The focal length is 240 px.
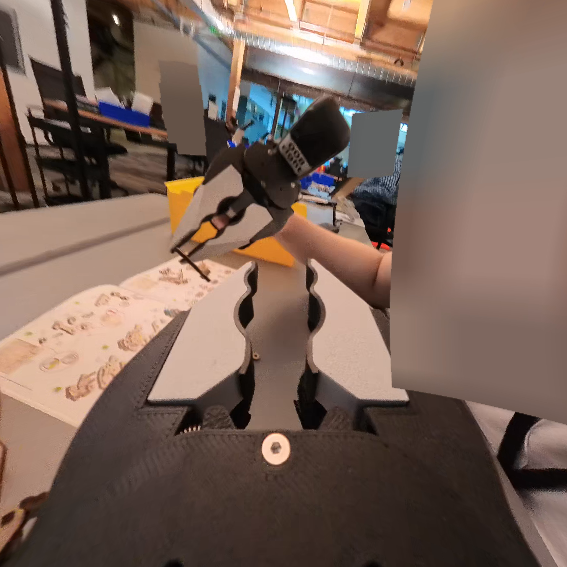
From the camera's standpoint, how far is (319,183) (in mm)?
2463

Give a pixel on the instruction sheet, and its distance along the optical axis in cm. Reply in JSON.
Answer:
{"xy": [92, 331], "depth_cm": 23.2}

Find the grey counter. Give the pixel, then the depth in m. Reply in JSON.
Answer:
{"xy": [61, 233], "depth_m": 0.397}

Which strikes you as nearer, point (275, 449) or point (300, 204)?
point (275, 449)

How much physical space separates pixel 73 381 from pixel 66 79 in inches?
76.25

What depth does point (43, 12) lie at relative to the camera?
3311mm

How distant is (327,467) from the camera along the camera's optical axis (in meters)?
0.047

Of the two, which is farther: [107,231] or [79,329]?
[107,231]

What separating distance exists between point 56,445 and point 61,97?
3313 millimetres

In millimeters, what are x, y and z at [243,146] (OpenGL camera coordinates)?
(-40, 138, -240)

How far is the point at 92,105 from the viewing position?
1853mm

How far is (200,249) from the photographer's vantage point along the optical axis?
0.647 ft

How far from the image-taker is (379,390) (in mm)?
65

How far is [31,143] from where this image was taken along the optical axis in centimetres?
333.8

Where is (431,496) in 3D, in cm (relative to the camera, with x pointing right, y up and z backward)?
(2.7, -3.9, -4.3)

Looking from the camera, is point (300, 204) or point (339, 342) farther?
point (300, 204)

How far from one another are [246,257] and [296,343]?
252 mm

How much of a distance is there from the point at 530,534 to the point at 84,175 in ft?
7.337

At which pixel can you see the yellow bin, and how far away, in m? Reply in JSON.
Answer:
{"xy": [270, 248], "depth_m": 0.495}

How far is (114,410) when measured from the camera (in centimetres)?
6.1
